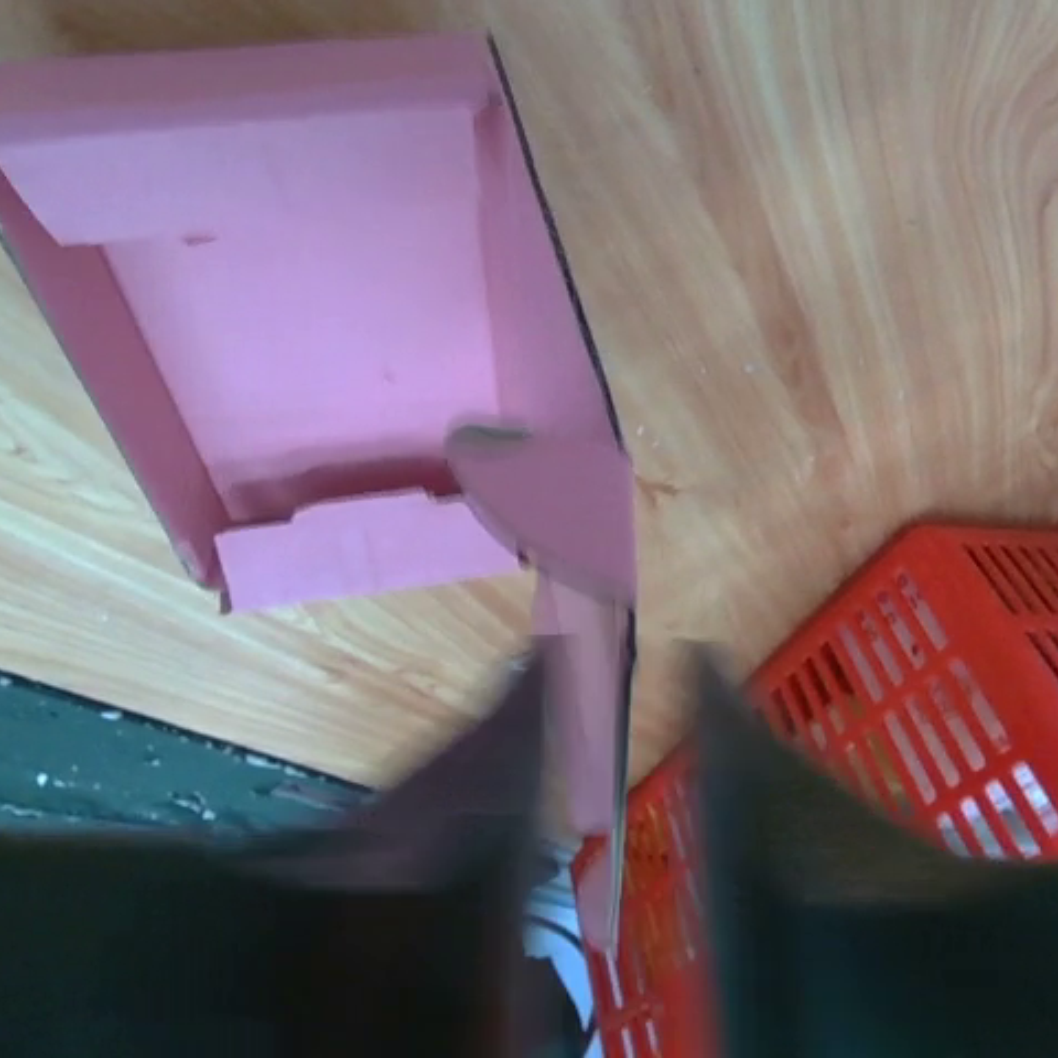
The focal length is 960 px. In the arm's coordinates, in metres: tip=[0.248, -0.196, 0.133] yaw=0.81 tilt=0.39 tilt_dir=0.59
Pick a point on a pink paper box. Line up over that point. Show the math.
Pink paper box: pixel (243, 181)
Spot straight below the gripper: (420, 187)
Gap right in the image ~ -0.034 m
Gap up in the image ~ 0.035 m
Image right, in the arm's axes = (cos(yaw), sin(yaw)) = (cos(0.81), sin(0.81)) = (0.689, 0.724)
Image up, in the arm's axes = (-sin(yaw), cos(yaw)) = (-0.724, 0.689)
Move = gap right * image right + gap up * image up = -0.034 * (0.689, 0.724) + 0.035 * (-0.724, 0.689) = (-0.049, -0.001) m
Target = tip + move = (0.248, -0.196) + (-0.049, -0.001) = (0.199, -0.197) m
Length of the move = sqrt((-0.049)**2 + (-0.001)**2) = 0.049 m
Lined up to begin with (within 0.02 m)? 0.049 >= 0.02, so no
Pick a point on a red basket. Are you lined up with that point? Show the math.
Red basket: pixel (1041, 684)
Spot straight below the gripper: (420, 187)
Gap right in the image ~ 0.188 m
Gap up in the image ~ -0.201 m
Image right, in the arm's axes = (cos(yaw), sin(yaw)) = (cos(0.81), sin(0.81)) = (0.689, 0.724)
Image up, in the arm's axes = (-sin(yaw), cos(yaw)) = (-0.724, 0.689)
Move = gap right * image right + gap up * image up = 0.188 * (0.689, 0.724) + (-0.201) * (-0.724, 0.689) = (0.275, -0.002) m
Target = tip + move = (0.248, -0.196) + (0.275, -0.002) = (0.523, -0.198) m
Length of the move = sqrt(0.275**2 + (-0.002)**2) = 0.275 m
Lined up (within 0.02 m)? 0.275 >= 0.02, so no
